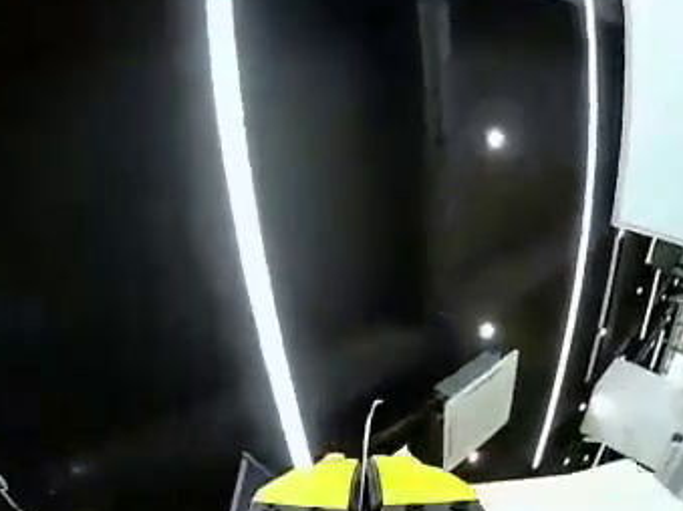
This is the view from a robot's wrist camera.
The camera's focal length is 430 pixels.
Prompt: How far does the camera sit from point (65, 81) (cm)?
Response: 147.0 centimetres.

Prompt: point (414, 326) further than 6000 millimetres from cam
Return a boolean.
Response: False

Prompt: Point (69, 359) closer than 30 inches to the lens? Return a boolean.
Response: False

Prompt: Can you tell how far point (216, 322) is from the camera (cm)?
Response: 221.2 centimetres.

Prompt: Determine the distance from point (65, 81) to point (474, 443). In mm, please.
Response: 3970 millimetres.

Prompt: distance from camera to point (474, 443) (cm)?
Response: 342.3 centimetres.

